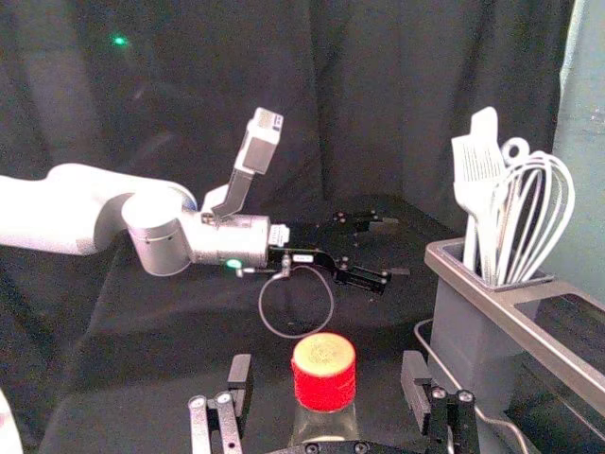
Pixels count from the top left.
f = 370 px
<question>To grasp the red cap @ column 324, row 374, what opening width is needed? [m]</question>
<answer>0.028</answer>
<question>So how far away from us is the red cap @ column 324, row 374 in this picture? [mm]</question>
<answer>160</answer>
